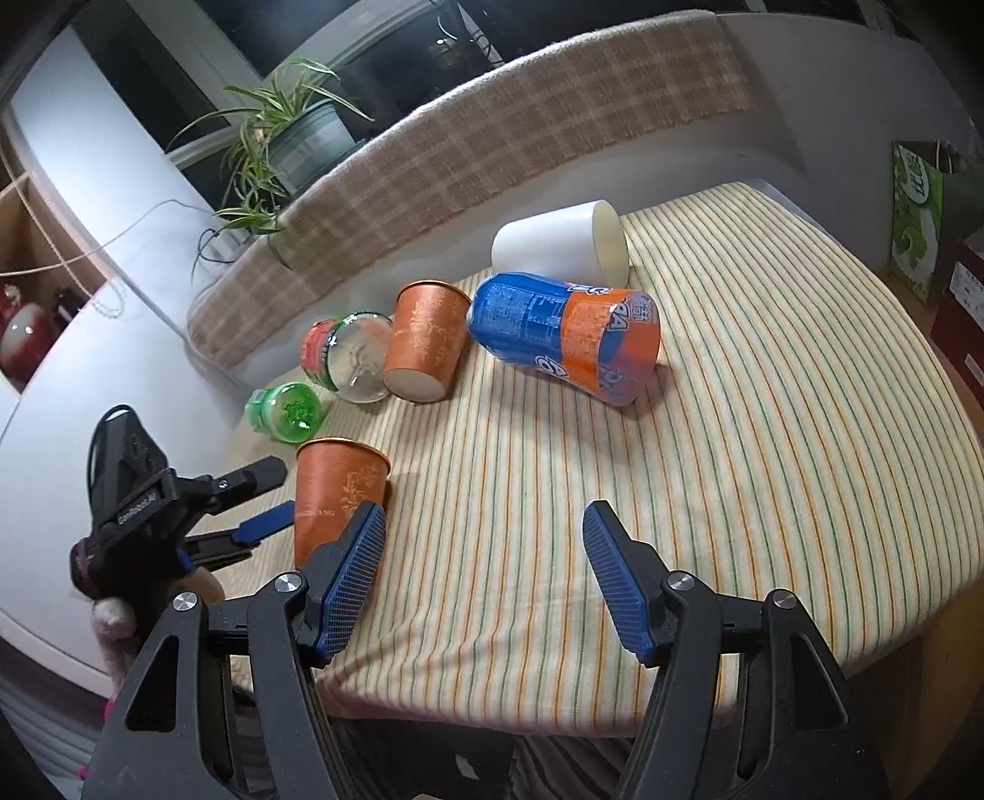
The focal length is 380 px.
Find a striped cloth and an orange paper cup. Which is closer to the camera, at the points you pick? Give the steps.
Striped cloth: at (797, 442), depth ≈ 13.9 cm
Orange paper cup: at (428, 320), depth ≈ 28.2 cm
Comparison: 13.9 < 28.2
Closer to the camera: striped cloth
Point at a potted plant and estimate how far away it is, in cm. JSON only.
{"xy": [292, 137], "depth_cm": 39.1}
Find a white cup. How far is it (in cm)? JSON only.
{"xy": [579, 242], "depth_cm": 23.1}
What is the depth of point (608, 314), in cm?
17.1
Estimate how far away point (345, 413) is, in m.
0.369
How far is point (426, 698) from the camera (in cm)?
15.8
